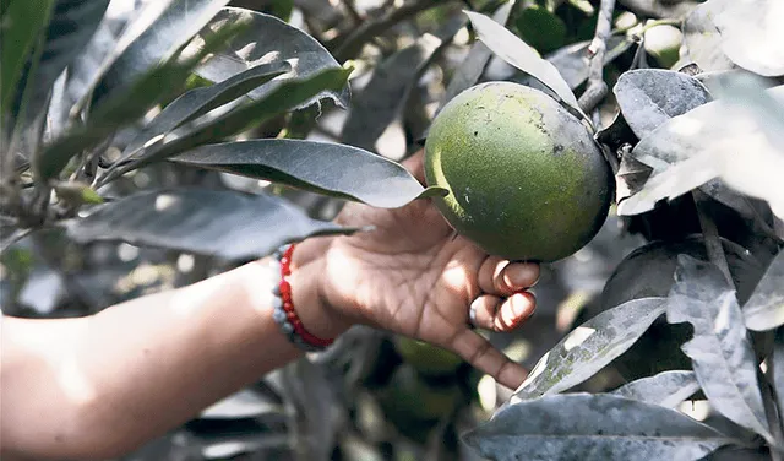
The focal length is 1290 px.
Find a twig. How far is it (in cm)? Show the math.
Location: (711, 236)
Edge pixels: (695, 189), (733, 286)
Apparent size = sqrt((733 - 695)**2 + (286 - 189)**2) = 104 px
Physical size ~ 4.9 cm
Depth = focal length * physical size / apparent size = 1290 * 4.9 / 104 = 60.8 cm
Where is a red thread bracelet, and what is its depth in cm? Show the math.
Location: (290, 303)
Edge pixels: (281, 256), (312, 346)
Apparent size = sqrt((312 - 281)**2 + (346 - 256)**2) = 95 px
Physical size ~ 6.0 cm
Depth = focal length * physical size / apparent size = 1290 * 6.0 / 95 = 81.5 cm
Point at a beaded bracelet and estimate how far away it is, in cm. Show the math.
Location: (288, 307)
Edge pixels: (275, 253), (306, 351)
Apparent size = sqrt((306 - 275)**2 + (351 - 253)**2) = 103 px
Physical size ~ 6.5 cm
Depth = focal length * physical size / apparent size = 1290 * 6.5 / 103 = 81.4 cm
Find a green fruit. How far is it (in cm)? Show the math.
Location: (518, 173)
Edge pixels: (442, 109), (592, 237)
Apparent size = sqrt((592 - 442)**2 + (237 - 109)**2) = 197 px
Physical size ~ 9.6 cm
Depth = focal length * physical size / apparent size = 1290 * 9.6 / 197 = 62.9 cm
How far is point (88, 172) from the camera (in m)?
0.601
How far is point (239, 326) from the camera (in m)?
0.827
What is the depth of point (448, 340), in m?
0.769
